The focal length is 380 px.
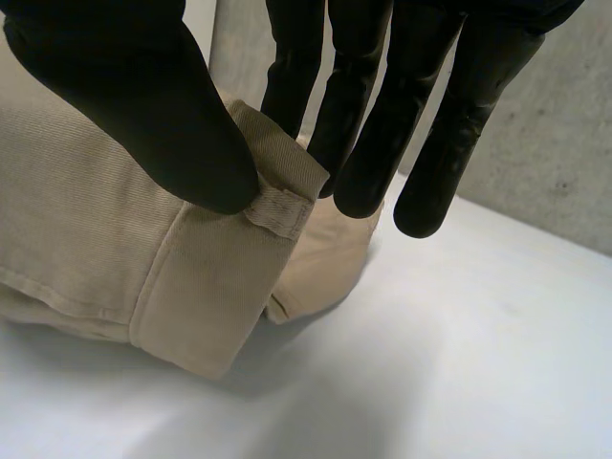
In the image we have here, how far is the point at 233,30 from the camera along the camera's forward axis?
2.810 feet

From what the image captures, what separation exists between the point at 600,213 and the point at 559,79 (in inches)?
8.27

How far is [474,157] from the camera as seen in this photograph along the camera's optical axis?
2.103ft

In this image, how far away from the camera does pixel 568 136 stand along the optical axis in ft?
1.849

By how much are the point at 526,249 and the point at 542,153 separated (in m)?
0.181

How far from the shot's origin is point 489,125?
24.34 inches

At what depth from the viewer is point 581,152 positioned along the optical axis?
0.559 metres

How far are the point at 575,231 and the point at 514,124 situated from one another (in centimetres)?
19.3

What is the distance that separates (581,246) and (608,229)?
41mm

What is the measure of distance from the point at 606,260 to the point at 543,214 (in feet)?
0.348

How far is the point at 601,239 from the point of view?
57.1 centimetres

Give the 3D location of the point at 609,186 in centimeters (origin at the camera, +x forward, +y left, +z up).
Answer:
(55.1, -45.3, 5.8)

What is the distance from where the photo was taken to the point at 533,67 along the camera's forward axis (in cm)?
56.7

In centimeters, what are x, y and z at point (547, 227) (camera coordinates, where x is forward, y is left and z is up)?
(60.6, -39.7, -0.1)

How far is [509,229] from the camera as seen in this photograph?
0.576 meters

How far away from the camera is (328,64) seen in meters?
0.751

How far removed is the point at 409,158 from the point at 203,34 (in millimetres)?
555

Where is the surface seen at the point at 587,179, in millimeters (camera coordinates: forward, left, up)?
(563, -430, 71)
